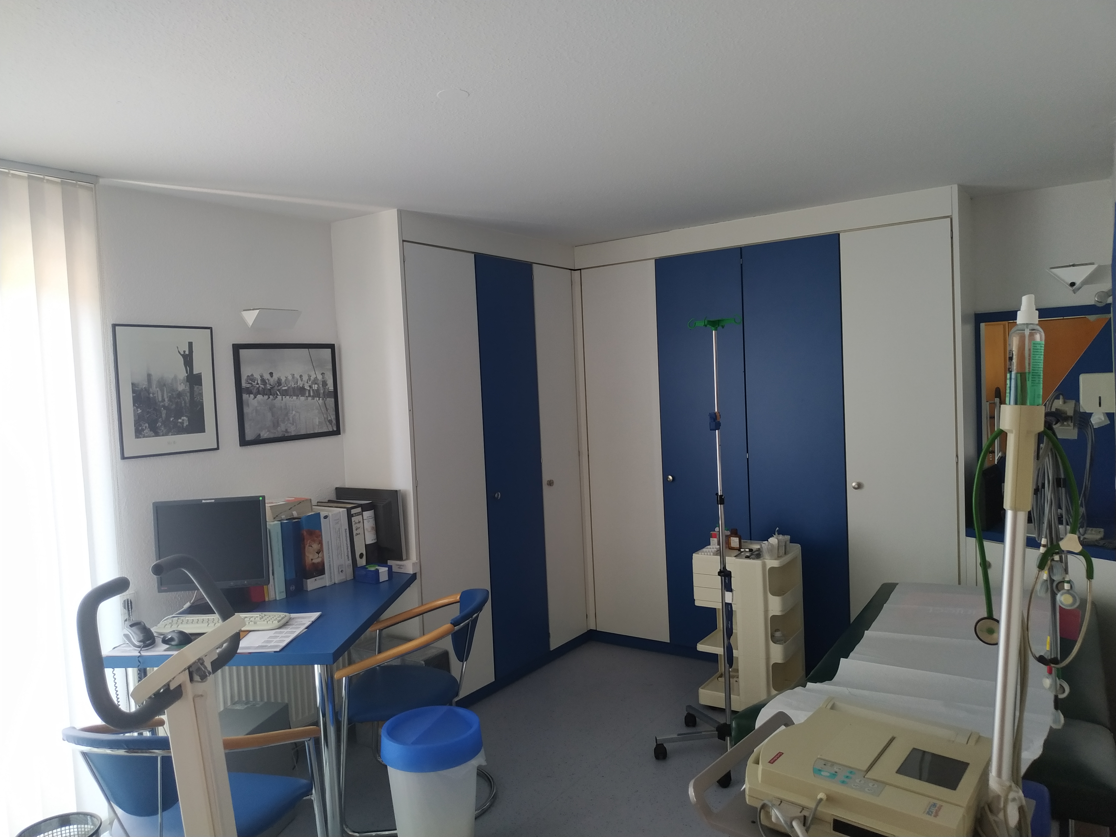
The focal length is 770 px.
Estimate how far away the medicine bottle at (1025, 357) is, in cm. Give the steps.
Endpoints: (1028, 294), (1023, 405)
True size ≈ 18.0 cm
Apparent size = √((1028 - 1023)² + (405 - 294)²) = 111 px
Distance = focal length × true size / apparent size = 770 × 18.0 / 111 = 124.9 cm
